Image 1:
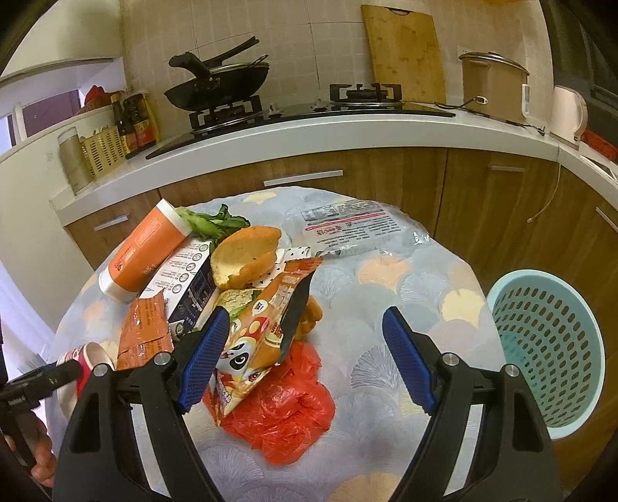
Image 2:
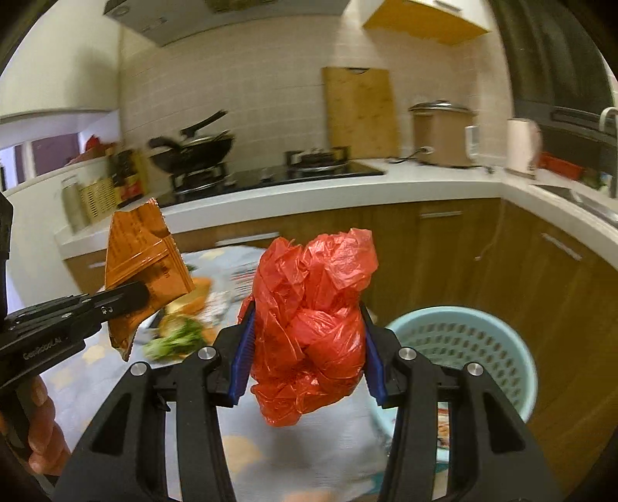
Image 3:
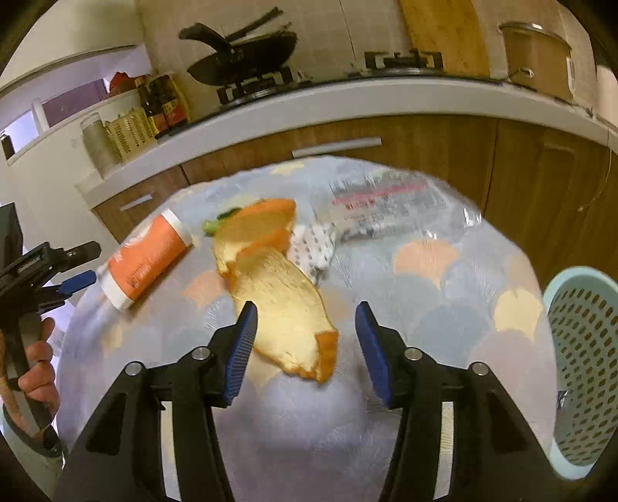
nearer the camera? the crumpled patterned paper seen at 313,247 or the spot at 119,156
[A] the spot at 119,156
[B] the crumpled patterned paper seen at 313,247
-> B
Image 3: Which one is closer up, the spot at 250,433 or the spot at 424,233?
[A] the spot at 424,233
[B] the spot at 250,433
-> B
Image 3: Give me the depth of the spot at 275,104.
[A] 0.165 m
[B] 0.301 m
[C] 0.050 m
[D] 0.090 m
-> B
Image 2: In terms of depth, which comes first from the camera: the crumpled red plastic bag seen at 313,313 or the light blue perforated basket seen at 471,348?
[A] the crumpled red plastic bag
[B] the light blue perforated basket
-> A
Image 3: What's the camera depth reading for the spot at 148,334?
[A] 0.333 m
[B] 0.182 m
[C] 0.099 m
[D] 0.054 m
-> B
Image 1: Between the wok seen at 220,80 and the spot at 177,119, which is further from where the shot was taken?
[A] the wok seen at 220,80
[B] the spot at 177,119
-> B
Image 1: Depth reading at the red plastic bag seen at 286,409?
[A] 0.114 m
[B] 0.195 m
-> A
